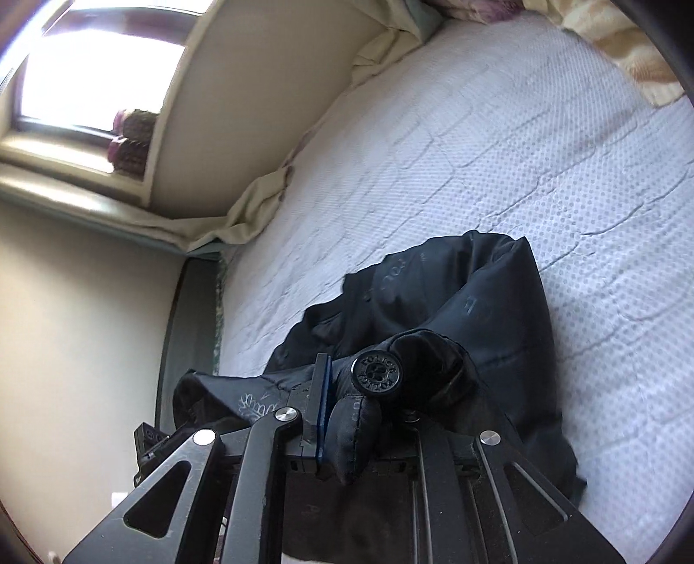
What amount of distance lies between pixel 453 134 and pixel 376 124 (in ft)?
0.75

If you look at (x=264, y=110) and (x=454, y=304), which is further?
(x=264, y=110)

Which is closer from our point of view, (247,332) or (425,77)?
(425,77)

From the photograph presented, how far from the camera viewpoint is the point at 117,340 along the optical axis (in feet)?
2.66

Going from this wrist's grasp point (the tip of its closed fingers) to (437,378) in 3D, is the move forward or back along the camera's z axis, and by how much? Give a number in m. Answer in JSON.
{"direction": "back", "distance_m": 0.035}

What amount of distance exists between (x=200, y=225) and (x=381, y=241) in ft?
2.88

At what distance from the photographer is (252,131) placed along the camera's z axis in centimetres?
73.3

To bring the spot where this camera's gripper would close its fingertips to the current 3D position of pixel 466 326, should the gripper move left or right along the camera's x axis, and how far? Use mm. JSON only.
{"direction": "right", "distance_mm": 78}

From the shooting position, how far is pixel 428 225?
0.918 ft

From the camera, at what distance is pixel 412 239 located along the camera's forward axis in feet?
0.98

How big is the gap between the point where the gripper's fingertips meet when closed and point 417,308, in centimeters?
12.5

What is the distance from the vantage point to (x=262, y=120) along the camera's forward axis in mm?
705

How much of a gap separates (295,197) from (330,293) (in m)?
0.38

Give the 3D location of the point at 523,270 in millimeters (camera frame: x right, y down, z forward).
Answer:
(115, -16, 141)

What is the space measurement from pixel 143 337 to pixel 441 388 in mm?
1193

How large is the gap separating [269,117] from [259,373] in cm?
76.8

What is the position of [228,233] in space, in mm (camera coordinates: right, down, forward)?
(-414, -226, 891)

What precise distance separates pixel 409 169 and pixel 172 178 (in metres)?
0.94

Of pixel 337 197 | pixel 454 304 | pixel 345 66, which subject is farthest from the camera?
pixel 345 66

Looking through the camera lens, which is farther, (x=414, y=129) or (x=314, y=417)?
(x=414, y=129)

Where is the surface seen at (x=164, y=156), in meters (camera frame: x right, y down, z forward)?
(-0.659, -0.514, 0.729)

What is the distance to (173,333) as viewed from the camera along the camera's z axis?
3.194 feet

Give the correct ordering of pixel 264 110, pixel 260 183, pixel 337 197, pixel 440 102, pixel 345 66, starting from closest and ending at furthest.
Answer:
pixel 440 102
pixel 337 197
pixel 345 66
pixel 264 110
pixel 260 183

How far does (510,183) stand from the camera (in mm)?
197

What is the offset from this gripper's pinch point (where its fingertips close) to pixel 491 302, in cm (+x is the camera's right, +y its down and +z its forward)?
(9.1, -3.2, 1.6)

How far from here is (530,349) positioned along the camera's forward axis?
0.13 m

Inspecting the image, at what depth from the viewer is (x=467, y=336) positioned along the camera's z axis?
0.15 metres
